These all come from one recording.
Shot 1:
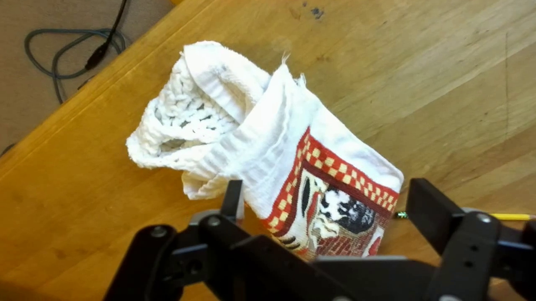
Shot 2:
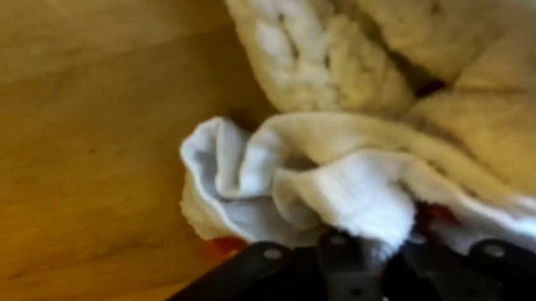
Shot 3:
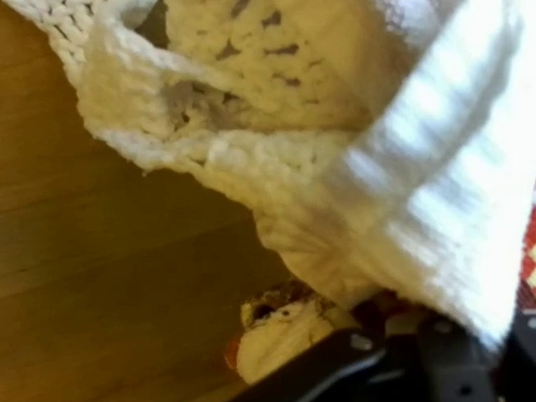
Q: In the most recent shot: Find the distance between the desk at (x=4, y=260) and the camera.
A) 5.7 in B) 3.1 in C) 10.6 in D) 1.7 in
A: C
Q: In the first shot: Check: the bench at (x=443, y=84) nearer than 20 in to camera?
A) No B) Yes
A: B
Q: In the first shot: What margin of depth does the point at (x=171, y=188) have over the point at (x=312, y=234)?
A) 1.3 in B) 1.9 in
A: B
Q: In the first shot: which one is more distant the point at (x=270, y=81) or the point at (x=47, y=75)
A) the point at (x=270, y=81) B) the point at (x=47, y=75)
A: B
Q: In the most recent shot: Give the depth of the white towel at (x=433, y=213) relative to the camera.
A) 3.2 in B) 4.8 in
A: B
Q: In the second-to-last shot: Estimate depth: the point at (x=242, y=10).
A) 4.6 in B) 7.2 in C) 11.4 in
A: A
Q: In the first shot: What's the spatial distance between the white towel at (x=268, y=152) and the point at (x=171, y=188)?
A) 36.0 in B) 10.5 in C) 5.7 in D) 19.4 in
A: C
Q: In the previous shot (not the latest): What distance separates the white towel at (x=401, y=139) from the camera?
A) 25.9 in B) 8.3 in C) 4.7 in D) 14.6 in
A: C
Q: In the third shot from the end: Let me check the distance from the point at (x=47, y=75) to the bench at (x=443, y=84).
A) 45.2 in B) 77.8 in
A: A
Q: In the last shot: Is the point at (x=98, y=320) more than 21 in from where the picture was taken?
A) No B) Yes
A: A
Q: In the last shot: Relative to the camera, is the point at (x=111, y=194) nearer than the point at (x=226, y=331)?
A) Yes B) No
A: A
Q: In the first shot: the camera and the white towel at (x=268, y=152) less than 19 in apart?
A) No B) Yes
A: B
